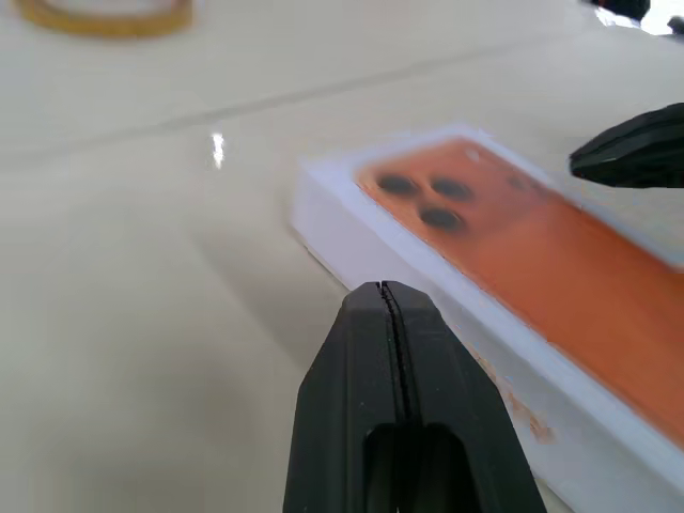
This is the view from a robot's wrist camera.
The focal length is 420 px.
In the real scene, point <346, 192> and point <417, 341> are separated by 8.8 cm, point to point.
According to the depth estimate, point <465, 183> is 16.5 cm from the camera.
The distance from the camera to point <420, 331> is 7.0 cm.
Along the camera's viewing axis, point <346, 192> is 14.7 cm out.
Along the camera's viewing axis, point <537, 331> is 11.5 cm out.
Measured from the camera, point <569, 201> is 17.4 cm away.
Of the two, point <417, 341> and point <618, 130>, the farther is point <618, 130>.
